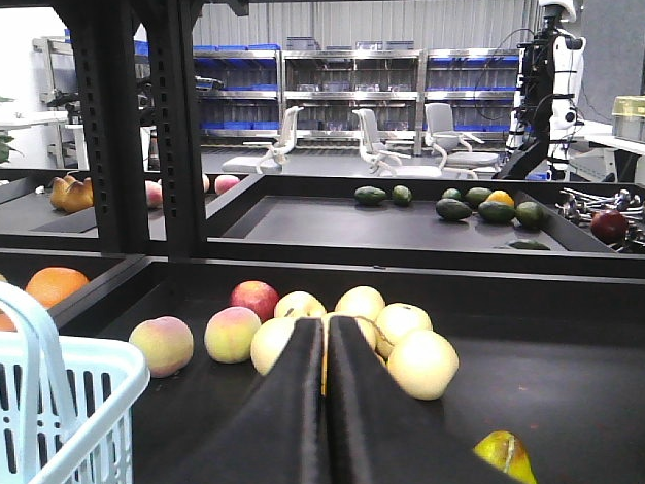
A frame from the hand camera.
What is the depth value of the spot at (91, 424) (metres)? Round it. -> 0.34m.
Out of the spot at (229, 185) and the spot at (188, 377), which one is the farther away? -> The spot at (229, 185).
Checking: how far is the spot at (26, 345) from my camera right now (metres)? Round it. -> 0.30m.
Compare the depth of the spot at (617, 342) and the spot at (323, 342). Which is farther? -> The spot at (617, 342).
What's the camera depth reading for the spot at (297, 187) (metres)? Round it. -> 1.64m.
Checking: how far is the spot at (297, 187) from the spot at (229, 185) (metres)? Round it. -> 0.22m.
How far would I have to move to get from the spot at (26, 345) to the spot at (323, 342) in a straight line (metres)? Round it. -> 0.26m.
